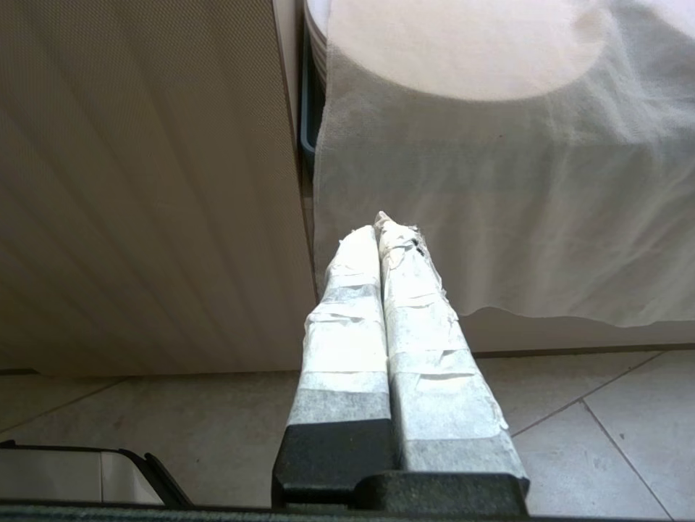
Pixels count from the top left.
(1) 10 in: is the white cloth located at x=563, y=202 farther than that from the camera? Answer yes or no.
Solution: yes
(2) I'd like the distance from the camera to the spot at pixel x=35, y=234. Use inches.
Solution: The camera is 14.9 in from the spot at pixel x=35, y=234.
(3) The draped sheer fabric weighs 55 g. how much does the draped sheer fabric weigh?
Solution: 55 g
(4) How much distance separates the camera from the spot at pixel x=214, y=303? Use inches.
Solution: Depth: 19.7 in.
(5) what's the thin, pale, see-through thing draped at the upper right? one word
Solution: cloth
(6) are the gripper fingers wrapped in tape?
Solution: yes, whitish tape
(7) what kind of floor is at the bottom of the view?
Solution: light-coloured tiles
